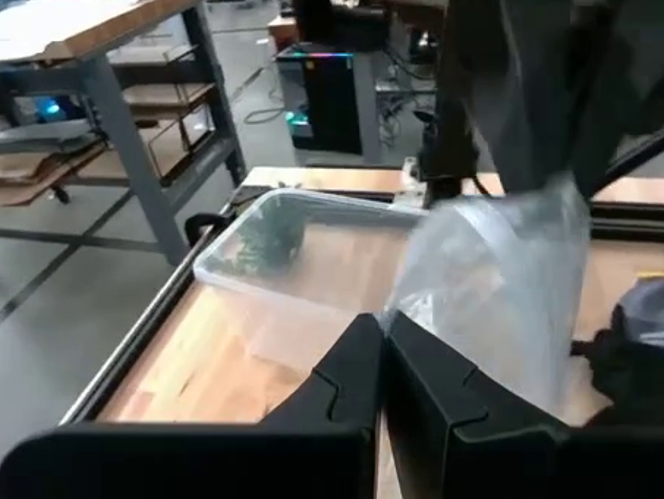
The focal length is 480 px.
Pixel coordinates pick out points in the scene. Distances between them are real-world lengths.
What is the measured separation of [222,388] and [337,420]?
558 millimetres

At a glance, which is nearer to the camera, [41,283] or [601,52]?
[601,52]

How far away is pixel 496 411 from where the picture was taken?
6.1 cm

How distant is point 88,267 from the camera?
2.187 m

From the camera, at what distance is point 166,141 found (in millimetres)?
1886

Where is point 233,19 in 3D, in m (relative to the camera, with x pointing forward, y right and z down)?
(5.084, -1.051, -2.459)

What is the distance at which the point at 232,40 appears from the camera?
459.2 cm

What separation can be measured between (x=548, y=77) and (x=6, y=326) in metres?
2.327

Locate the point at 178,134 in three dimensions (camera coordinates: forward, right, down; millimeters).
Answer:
(1941, -627, -469)

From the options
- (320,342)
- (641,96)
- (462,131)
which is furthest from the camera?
(462,131)

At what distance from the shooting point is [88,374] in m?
1.686

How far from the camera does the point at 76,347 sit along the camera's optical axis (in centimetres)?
180.1

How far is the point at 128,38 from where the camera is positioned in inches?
55.02

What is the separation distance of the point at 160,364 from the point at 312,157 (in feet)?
7.250

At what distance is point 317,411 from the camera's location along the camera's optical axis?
61 mm

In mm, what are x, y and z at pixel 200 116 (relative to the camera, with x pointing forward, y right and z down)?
(1964, -544, -547)

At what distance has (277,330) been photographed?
53.8 cm

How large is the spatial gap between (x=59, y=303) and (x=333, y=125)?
5.255ft

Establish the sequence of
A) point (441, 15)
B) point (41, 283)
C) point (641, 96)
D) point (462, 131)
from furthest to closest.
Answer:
point (41, 283) > point (462, 131) > point (441, 15) > point (641, 96)

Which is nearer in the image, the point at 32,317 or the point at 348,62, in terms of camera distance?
the point at 32,317

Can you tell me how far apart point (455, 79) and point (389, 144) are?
263.5cm

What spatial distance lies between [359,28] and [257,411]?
1.532 feet

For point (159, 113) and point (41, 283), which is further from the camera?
point (41, 283)
